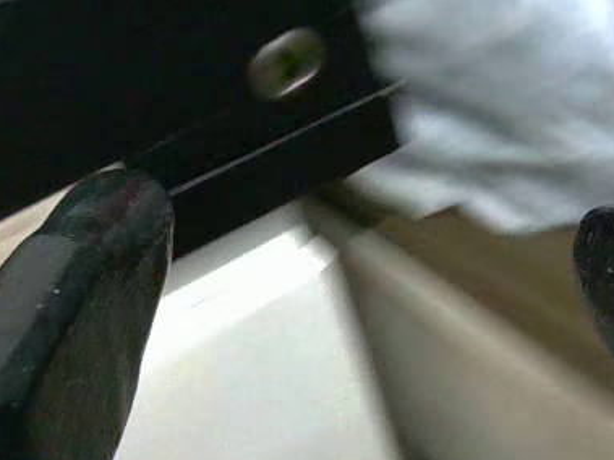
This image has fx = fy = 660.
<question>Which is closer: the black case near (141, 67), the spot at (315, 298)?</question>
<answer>the black case near (141, 67)</answer>
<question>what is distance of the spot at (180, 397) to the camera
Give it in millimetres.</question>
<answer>approximately 298 mm</answer>
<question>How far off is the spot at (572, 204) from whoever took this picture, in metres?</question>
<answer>approximately 0.326 m</answer>
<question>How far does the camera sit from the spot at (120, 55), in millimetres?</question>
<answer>approximately 235 mm</answer>
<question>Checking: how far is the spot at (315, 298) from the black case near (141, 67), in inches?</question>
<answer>approximately 5.1 in</answer>
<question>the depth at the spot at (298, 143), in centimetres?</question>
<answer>approximately 27.8 cm</answer>
